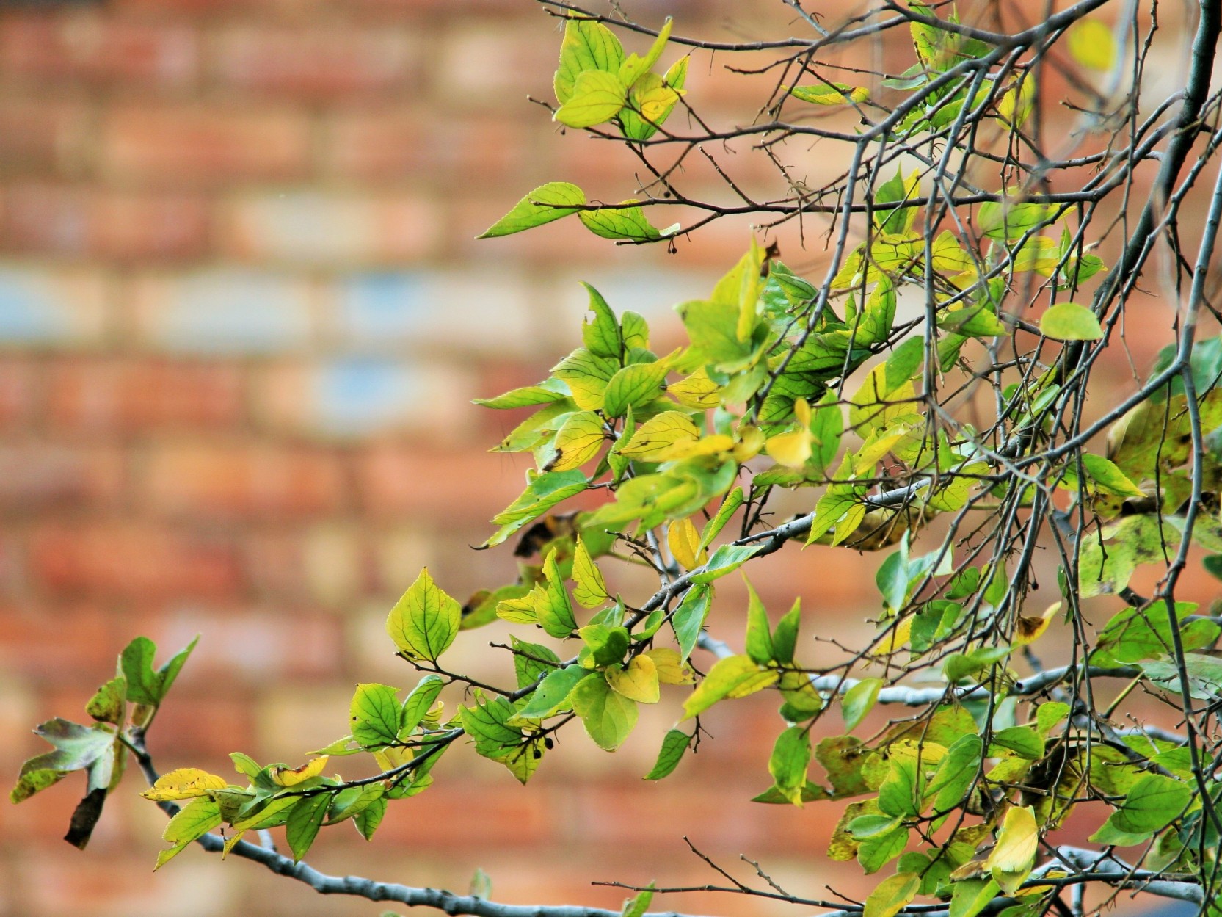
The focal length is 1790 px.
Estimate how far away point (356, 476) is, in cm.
195.9
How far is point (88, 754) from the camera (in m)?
1.10
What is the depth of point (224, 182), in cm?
197.3
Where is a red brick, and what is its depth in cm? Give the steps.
Pixel: (134, 562)
Endpoints: (30, 556), (238, 568)
Size in pixels = √((238 - 30)² + (568 - 556)²) = 208 px
Actual size ≈ 22.6 cm
Distance from the camera = focal length × actual size / size in pixels = 1790 × 22.6 / 208 = 194.5 cm
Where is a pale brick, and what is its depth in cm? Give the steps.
Pixel: (365, 398)
Endpoints: (255, 398), (470, 398)
Size in pixels = 470 - 255 = 215 px
Actual size ≈ 23.6 cm
Distance from the camera = focal length × actual size / size in pixels = 1790 × 23.6 / 215 = 196.5 cm
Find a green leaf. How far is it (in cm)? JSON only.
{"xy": [1205, 675], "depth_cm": 105.6}
